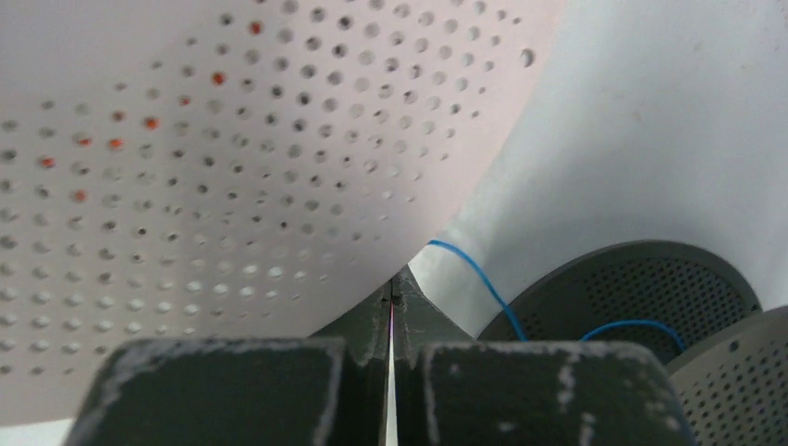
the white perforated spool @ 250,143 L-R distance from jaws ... 0.024 m left.
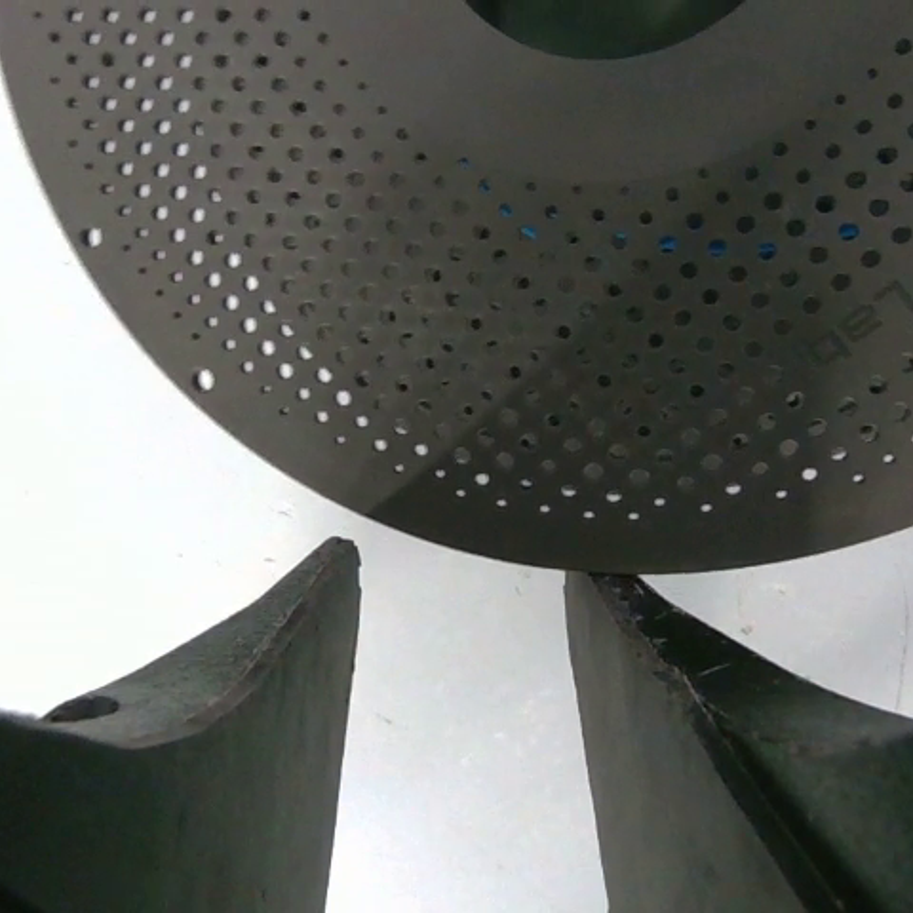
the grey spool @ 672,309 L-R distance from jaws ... 0.029 m right.
